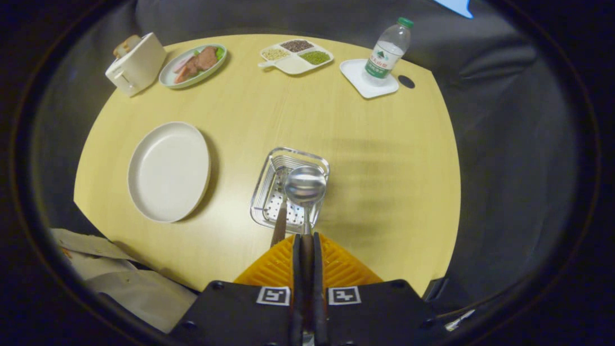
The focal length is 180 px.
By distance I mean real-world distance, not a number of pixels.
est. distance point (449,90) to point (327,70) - 523 millimetres
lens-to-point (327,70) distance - 384 millimetres
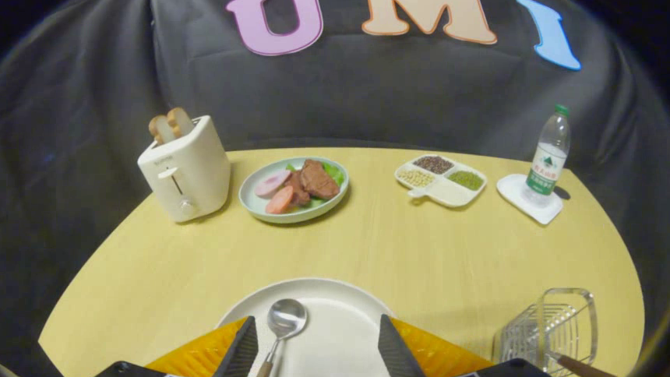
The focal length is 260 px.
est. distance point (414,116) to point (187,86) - 744 millimetres
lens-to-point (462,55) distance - 527 millimetres
